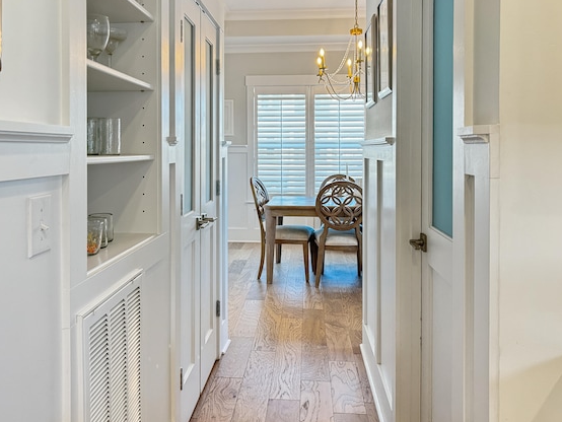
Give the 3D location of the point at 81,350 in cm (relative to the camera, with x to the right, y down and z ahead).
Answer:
(-46, 32, 116)

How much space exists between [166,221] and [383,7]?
1390mm

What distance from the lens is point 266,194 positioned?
5.93 m

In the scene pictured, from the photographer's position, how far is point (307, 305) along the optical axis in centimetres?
425

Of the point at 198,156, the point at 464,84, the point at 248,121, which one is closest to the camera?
the point at 464,84

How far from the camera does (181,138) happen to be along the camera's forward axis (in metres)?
2.09

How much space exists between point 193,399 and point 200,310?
0.42 metres

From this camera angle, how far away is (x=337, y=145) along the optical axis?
679 cm

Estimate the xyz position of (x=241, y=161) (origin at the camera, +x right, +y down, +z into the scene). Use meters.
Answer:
(-0.53, -0.67, 6.93)

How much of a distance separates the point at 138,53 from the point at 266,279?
3550mm

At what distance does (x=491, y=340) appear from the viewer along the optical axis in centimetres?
105

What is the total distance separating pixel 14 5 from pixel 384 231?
1.79 metres

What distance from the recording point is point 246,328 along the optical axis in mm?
3665

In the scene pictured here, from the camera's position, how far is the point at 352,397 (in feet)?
8.54

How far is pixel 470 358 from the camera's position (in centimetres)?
122

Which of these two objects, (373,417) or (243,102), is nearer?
(373,417)

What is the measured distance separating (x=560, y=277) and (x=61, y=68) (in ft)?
3.67

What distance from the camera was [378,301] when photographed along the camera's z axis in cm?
255

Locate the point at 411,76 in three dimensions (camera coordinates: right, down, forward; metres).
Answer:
(0.48, -0.50, 1.92)

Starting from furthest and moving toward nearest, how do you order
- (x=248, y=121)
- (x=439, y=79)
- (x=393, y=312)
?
1. (x=248, y=121)
2. (x=393, y=312)
3. (x=439, y=79)

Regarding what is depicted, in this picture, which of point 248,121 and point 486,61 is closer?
point 486,61

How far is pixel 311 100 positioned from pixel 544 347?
5.98 m
